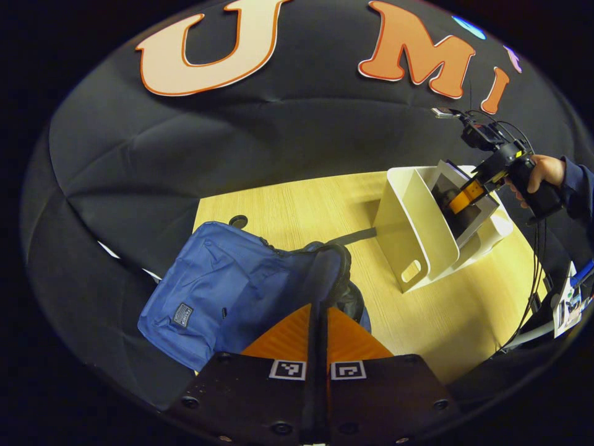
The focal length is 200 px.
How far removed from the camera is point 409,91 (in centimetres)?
33.2

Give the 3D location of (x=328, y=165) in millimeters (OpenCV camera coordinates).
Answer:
(97, -204, 591)

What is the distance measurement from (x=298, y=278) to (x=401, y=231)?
0.771 feet

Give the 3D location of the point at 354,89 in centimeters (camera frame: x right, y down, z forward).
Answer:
(12.0, -34.3, 33.5)

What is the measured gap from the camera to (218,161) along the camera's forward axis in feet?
1.639

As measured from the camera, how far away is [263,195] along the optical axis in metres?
0.633

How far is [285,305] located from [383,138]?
0.554 meters

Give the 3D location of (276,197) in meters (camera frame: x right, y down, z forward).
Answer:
(-0.066, -0.092, 0.621)

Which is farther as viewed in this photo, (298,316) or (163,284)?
(163,284)

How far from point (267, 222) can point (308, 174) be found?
219 millimetres

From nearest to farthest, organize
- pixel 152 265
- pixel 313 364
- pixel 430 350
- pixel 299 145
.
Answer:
pixel 313 364 → pixel 430 350 → pixel 299 145 → pixel 152 265

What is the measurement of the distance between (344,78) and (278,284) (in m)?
0.495

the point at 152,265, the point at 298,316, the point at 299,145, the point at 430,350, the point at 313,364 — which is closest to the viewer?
the point at 313,364

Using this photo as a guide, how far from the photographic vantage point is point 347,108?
0.387 m

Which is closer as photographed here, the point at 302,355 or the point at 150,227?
the point at 302,355

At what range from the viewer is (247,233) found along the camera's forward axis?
1.309ft

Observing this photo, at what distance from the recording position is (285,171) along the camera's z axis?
589 mm

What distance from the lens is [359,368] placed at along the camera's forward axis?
0.189 ft

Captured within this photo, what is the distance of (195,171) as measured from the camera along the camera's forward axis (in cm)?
50.5

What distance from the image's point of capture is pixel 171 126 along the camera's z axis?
0.345 meters

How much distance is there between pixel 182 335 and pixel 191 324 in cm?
3.2

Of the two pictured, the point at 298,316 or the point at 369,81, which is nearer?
the point at 298,316

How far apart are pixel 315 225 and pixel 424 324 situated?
411 millimetres
